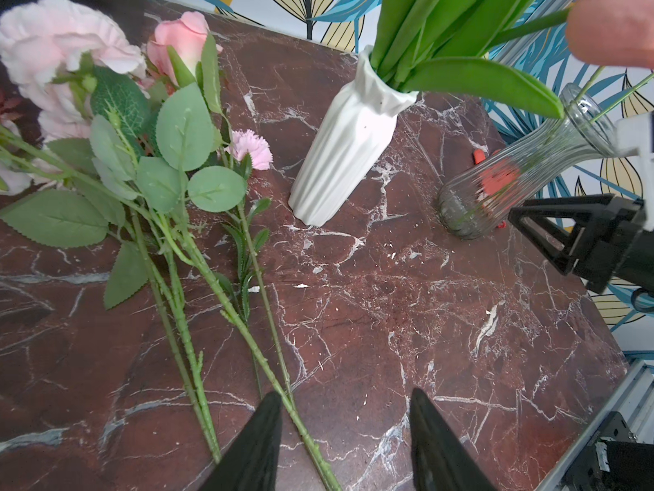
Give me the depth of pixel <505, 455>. Roughly 32.5cm.
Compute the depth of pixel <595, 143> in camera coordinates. Approximately 27.9cm.
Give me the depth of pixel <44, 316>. I'd estimate 21.9cm.
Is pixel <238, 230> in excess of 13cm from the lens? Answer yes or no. Yes
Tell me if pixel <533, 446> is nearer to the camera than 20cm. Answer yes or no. No
